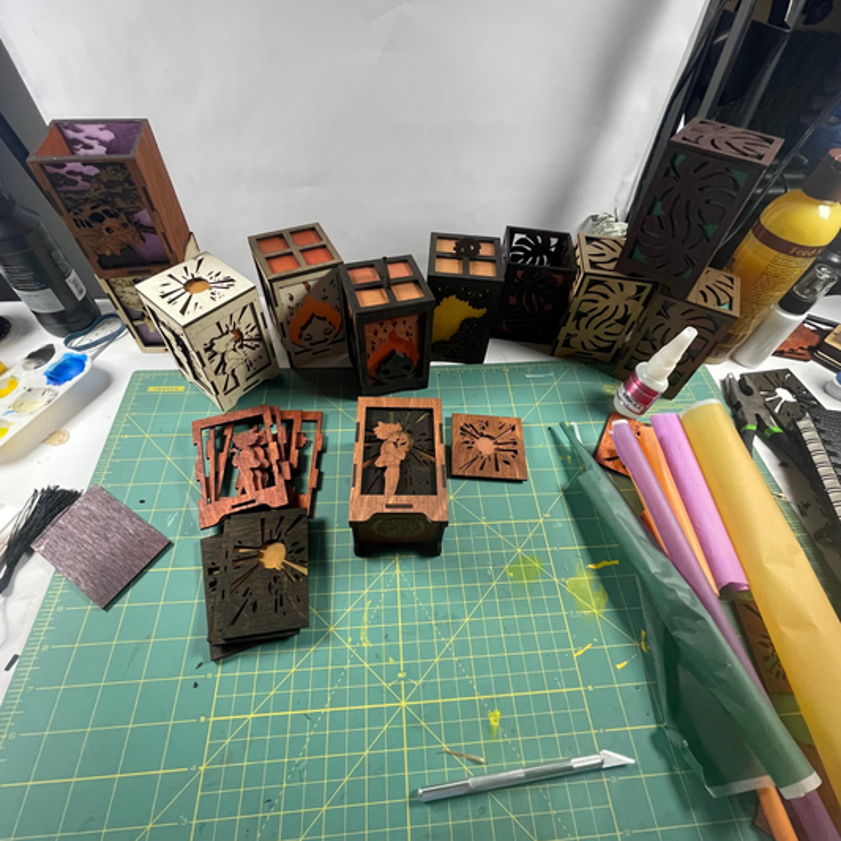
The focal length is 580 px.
Prompt: If I set the laser-cut wooden lantern at (x=695, y=202) beside the black wooden lantern at (x=388, y=324), which one is bigger?
1. the black wooden lantern
2. the laser-cut wooden lantern
Response: 2. the laser-cut wooden lantern

Prompt: How far does the camera sit from the black wooden lantern at (x=388, y=324)?
1. 1439 mm
2. 2364 mm
3. 876 mm
4. 533 mm
Response: 4. 533 mm

Prompt: Would you say the laser-cut wooden lantern at (x=695, y=202) is wider than 40 mm?
1. Yes
2. No
Response: 1. Yes

Prompt: Is the black wooden lantern at (x=388, y=324) small enough across to fit a 100 mm opening?
1. Yes
2. No
Response: 1. Yes

Prompt: Give me the range from the camera to the laser-cut wooden lantern at (x=695, y=202).
1. 482 mm
2. 124 mm
3. 63 mm
4. 245 mm
Response: 1. 482 mm

